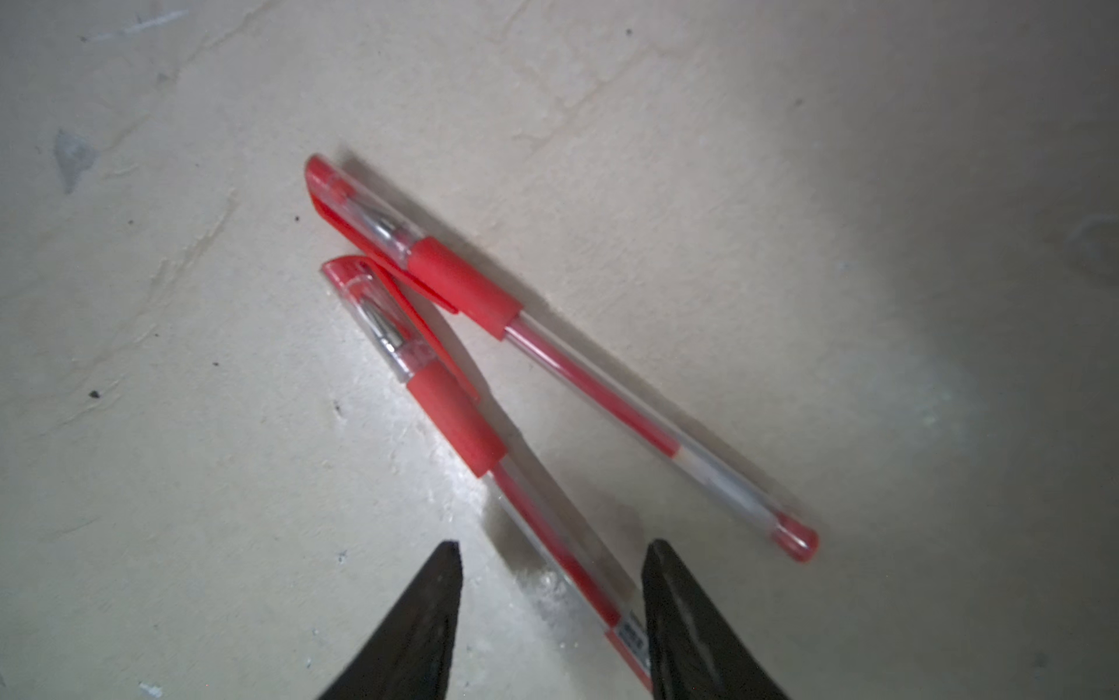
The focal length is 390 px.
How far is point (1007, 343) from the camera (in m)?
0.085
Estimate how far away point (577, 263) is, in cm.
10.0
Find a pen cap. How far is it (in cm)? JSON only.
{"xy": [379, 314], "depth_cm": 10.4}
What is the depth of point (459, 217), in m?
0.105
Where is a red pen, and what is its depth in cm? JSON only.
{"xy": [398, 246], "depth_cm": 9.9}
